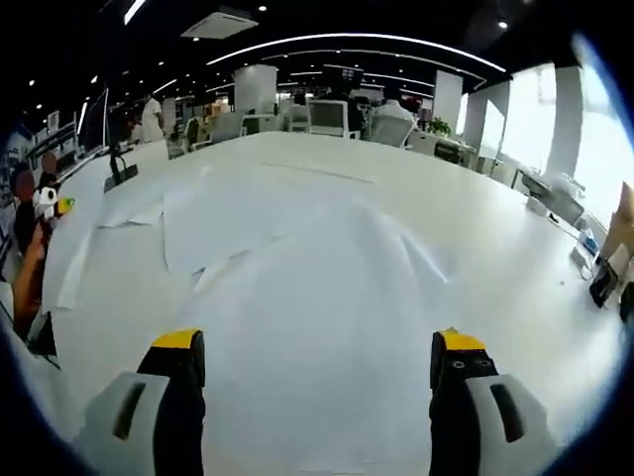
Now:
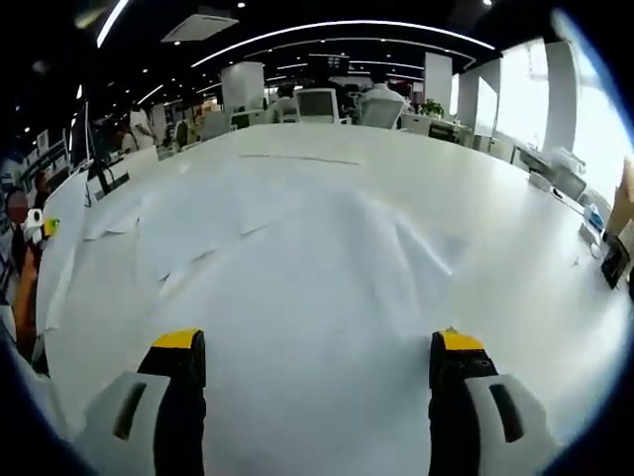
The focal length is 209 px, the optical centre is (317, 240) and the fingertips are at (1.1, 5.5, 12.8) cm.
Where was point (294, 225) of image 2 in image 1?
[313, 234]
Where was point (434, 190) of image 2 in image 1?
[438, 210]
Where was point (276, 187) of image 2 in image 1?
[297, 198]
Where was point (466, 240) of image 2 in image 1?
[463, 255]
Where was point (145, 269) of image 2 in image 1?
[173, 262]
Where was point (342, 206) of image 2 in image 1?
[355, 220]
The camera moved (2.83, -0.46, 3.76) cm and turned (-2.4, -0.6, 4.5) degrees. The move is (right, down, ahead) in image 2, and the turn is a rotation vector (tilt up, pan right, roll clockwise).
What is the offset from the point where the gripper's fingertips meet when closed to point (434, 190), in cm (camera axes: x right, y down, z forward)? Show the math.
Match in image 1: (438, 210)
Lens distortion: too large to triangulate
Depth by eye: about 28.1 cm
Right of the camera: about 18.1 cm
Down from the camera: about -7.8 cm
From the fingertips = (right, down, depth) - fingertips = (18.1, -7.8, 28.1) - (1.1, 5.5, 12.8) = (17.0, -13.3, 15.3) cm
Is that point where the fingertips would close? no
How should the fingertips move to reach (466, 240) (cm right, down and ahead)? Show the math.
Match in image 1: (463, 255)
Lens distortion: too large to triangulate
Depth by eye: about 18.6 cm
Right of the camera: about 16.2 cm
Down from the camera: about -0.1 cm
From the fingertips = (right, down, depth) - fingertips = (16.2, -0.1, 18.6) - (1.1, 5.5, 12.8) = (15.1, -5.6, 5.8) cm
Is that point where the fingertips would close? no
